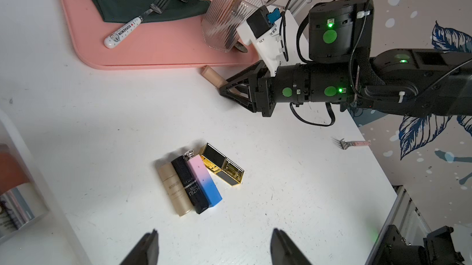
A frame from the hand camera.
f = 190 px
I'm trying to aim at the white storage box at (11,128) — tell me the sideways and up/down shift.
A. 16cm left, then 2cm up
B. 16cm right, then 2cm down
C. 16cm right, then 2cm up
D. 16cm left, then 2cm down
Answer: A
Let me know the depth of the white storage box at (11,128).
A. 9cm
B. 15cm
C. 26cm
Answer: B
